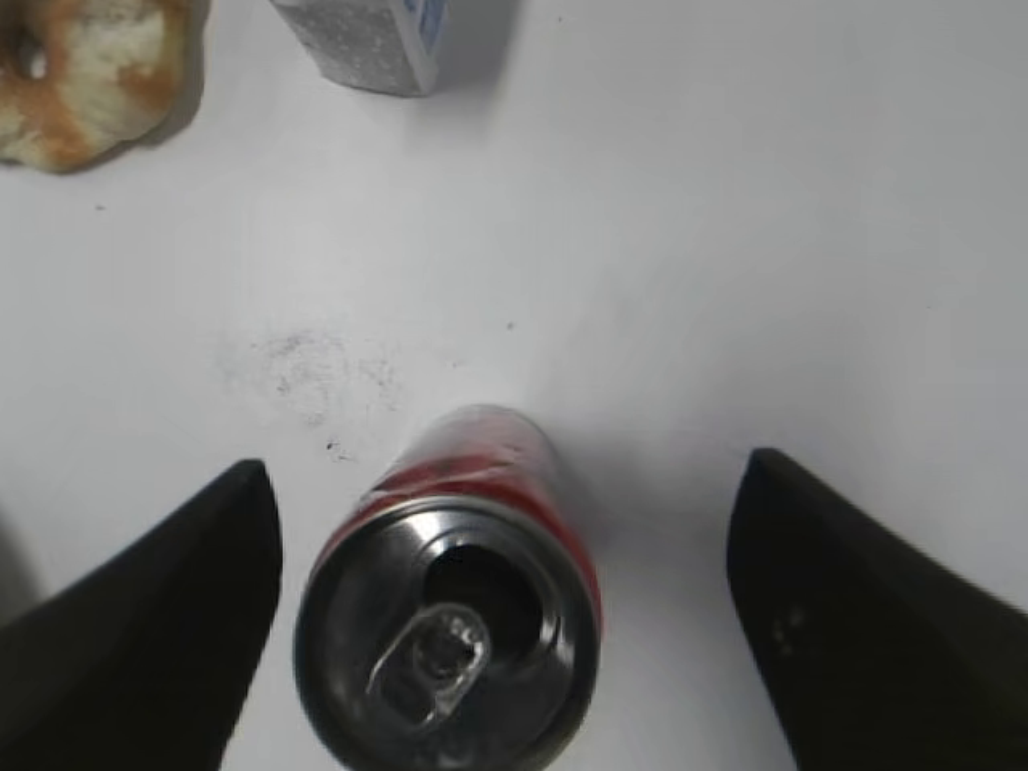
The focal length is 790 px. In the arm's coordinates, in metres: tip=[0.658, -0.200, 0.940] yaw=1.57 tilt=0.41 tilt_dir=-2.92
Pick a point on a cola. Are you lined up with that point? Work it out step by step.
Cola: at (447, 607)
Where the gripper would land: (517, 498)
Gap right in the image ≈ -0.012 m
Gap up in the image ≈ -0.018 m
Image right, in the arm's axes = (cos(yaw), sin(yaw)) = (cos(1.57), sin(1.57)) = (0.001, 1.000)
Image up, in the arm's axes = (-sin(yaw), cos(yaw)) = (-1.000, 0.001)
Move = gap right * image right + gap up * image up = -0.012 * (0.001, 1.000) + (-0.018) * (-1.000, 0.001) = (0.018, -0.012) m
Goal = tip + move = (0.658, -0.200) + (0.018, -0.012) = (0.676, -0.212) m
Distance to move = sqrt(0.018^2 + (-0.012)^2) = 0.022 m
Lined up (within 0.02 m)? 0.022 >= 0.02, so no
